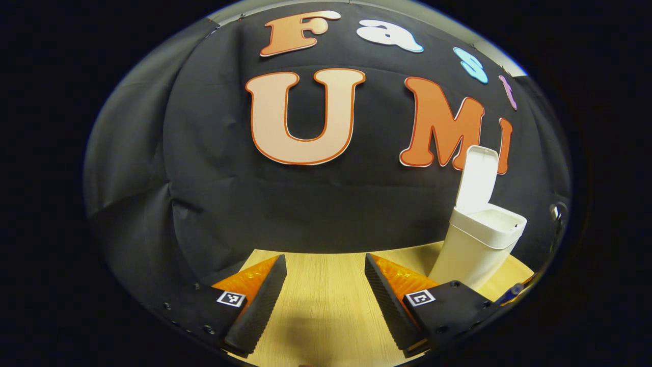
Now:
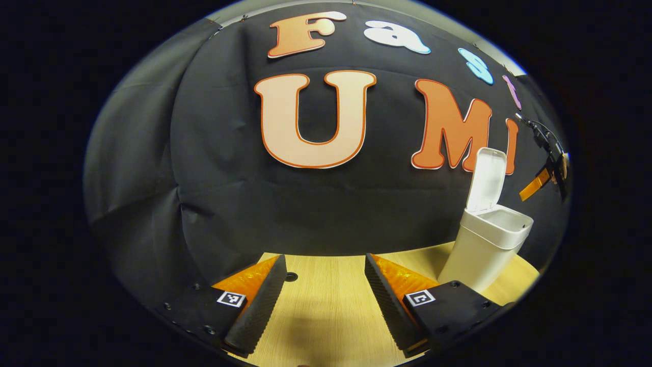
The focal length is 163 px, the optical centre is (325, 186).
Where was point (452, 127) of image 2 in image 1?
[442, 125]
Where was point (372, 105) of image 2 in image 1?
[360, 102]
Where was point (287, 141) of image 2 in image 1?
[275, 138]
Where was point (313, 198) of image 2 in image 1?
[301, 194]
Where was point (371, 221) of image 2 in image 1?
[360, 218]
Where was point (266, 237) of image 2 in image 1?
[255, 234]
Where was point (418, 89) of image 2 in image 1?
[408, 87]
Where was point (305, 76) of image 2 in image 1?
[295, 74]
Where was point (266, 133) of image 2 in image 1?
[256, 130]
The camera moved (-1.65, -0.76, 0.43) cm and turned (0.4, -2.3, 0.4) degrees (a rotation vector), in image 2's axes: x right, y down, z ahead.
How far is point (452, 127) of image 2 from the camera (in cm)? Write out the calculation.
Same point in image 1: (442, 125)
Lens distortion: too large to triangulate
Depth ≈ 37.9 cm
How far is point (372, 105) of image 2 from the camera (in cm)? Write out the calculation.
Same point in image 1: (360, 102)
Lens distortion: too large to triangulate
Depth ≈ 38.9 cm
